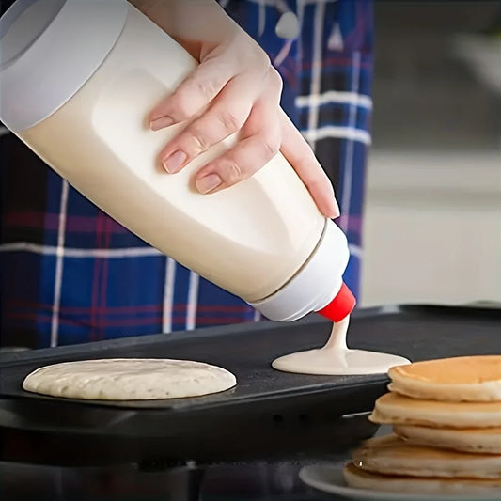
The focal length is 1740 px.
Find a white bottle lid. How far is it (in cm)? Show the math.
Position in the image: (315, 284)
Edge pixels: (282, 320), (347, 241)
Size in pixels = sqrt((347 - 282)^2 + (320 - 241)^2) = 102 px
Real size ≈ 5.8 cm
Depth = focal length * real size / size in pixels = 1740 * 5.8 / 102 = 98.9 cm
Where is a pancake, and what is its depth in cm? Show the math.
Position in the image: (128, 379)
Edge pixels: (23, 383), (235, 379)
Size in pixels = sqrt((235 - 23)^2 + (383 - 379)^2) = 212 px
Real size ≈ 11.3 cm
Depth = focal length * real size / size in pixels = 1740 * 11.3 / 212 = 92.7 cm
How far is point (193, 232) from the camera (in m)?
0.929
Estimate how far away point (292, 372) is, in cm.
98.8
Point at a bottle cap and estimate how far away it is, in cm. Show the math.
Position in the image: (339, 305)
Edge pixels: (327, 318), (352, 292)
Size in pixels = sqrt((352 - 327)^2 + (318 - 292)^2) = 36 px
Real size ≈ 2.1 cm
Depth = focal length * real size / size in pixels = 1740 * 2.1 / 36 = 101.5 cm
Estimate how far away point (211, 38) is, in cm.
97.6
